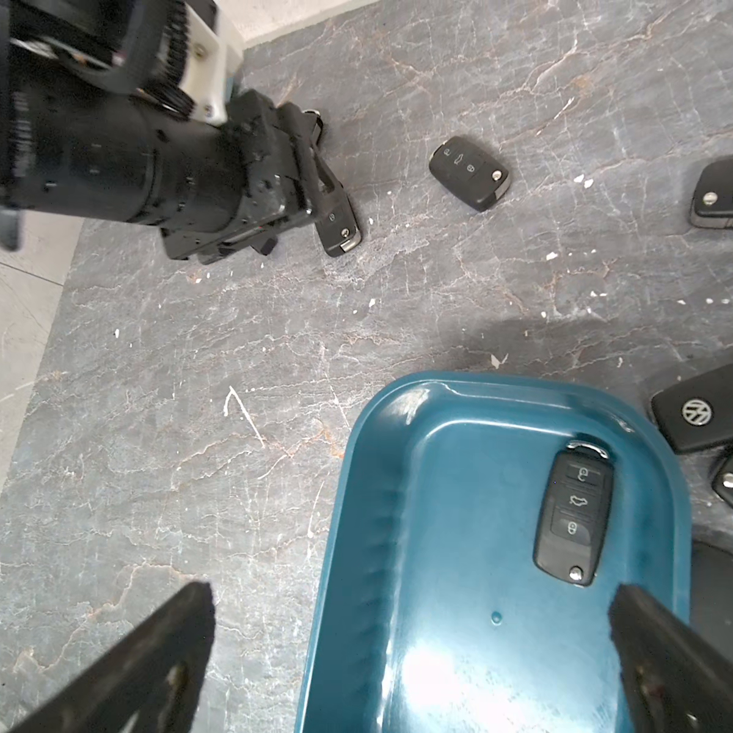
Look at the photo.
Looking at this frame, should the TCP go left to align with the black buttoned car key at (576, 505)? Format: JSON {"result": false}
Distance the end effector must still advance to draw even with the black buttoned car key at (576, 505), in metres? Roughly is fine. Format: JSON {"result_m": 0.10}
